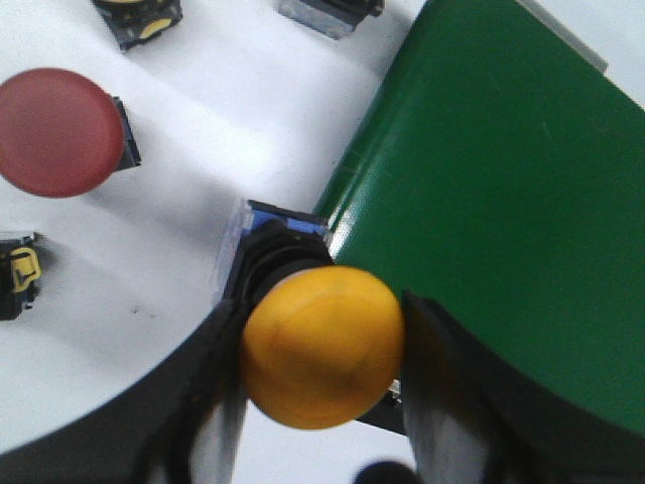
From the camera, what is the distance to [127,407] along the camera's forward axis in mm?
72

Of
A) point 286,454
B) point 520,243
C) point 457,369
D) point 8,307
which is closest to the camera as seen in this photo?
point 457,369

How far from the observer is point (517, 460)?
0.065 metres

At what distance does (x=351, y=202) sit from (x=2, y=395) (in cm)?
17.6

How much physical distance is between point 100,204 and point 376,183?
125 millimetres

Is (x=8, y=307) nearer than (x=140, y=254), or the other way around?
(x=8, y=307)

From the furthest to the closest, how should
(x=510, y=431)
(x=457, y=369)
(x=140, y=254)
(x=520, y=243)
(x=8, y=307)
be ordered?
(x=140, y=254), (x=520, y=243), (x=8, y=307), (x=457, y=369), (x=510, y=431)

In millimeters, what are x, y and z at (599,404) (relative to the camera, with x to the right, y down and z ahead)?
(127, 85, 230)

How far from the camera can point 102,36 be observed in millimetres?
215

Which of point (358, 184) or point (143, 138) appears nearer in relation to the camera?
point (358, 184)

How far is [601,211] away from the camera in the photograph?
217mm

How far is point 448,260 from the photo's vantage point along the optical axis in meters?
0.198

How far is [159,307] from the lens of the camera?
0.234 m

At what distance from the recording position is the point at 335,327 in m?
0.107

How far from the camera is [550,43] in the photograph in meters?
0.199

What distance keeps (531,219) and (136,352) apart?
0.614ft

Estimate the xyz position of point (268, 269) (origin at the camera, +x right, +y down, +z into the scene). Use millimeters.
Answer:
(-15, 13, 132)

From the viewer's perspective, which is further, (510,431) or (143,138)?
(143,138)

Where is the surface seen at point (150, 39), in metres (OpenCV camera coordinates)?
(-0.076, -0.079, 0.219)

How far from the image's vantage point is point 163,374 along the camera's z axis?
83mm

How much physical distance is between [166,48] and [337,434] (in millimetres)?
212

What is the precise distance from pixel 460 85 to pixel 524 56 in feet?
0.101

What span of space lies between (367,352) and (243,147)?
14.9 centimetres
